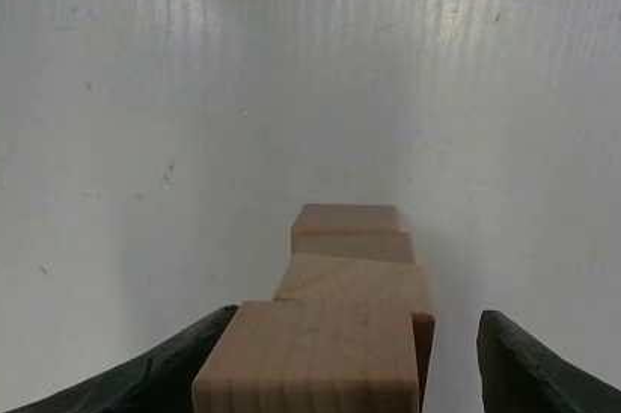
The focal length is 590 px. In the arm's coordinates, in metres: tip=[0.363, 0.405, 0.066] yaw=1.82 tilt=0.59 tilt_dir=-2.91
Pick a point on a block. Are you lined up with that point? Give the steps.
Block: at (305, 389)
Where the gripper would land: (359, 320)
Error right in the image ≈ -0.005 m
Error up in the image ≈ 0.021 m (measured parallel to the ground, though from here the point appears below the landing spot)
Image right, in the arm's axes = (cos(yaw), sin(yaw)) = (cos(1.82), sin(1.82)) = (-0.247, 0.969)
Image up, in the arm's axes = (-sin(yaw), cos(yaw)) = (-0.969, -0.247)
Move = error right * image right + error up * image up = -0.005 * (-0.247, 0.969) + 0.021 * (-0.969, -0.247) = (-0.019, -0.010) m
New position = tip + move = (0.363, 0.405) + (-0.019, -0.010) = (0.344, 0.395) m
Distance to move = sqrt((-0.019)^2 + (-0.010)^2) = 0.021 m
Lined up (within 0.02 m)? 0.021 >= 0.02, so no
